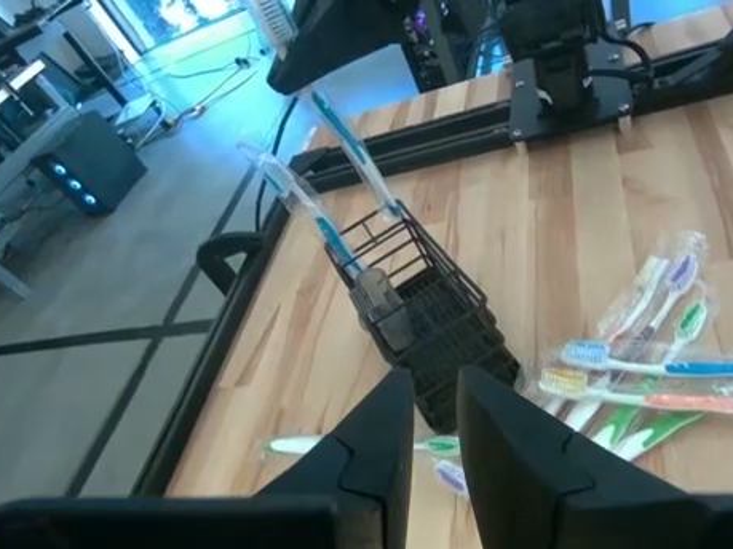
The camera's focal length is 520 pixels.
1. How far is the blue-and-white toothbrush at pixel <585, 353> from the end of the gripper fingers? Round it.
11 inches
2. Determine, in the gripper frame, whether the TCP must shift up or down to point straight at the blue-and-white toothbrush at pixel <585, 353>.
down
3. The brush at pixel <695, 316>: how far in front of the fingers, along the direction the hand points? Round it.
9 inches
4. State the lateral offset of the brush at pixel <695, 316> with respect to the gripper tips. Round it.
8 inches right
